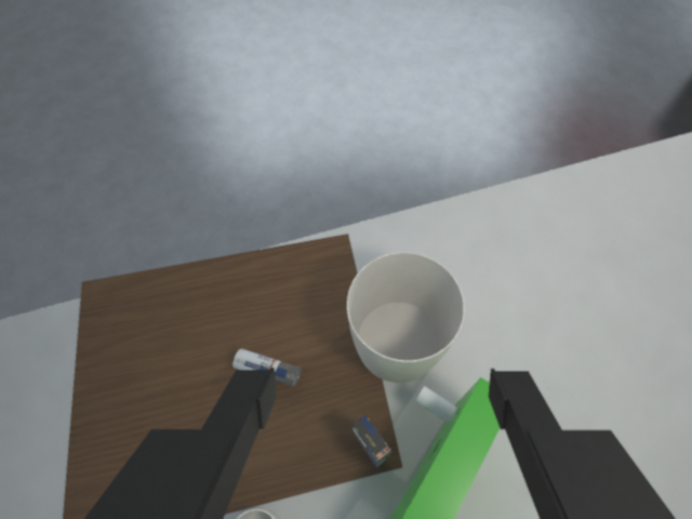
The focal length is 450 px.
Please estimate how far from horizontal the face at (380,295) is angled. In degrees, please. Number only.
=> 84
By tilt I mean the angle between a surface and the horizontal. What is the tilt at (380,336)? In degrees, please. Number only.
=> 0
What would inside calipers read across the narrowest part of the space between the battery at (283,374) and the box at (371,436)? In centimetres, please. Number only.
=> 8.0
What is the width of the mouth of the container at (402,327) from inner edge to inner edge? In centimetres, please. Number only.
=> 10.7
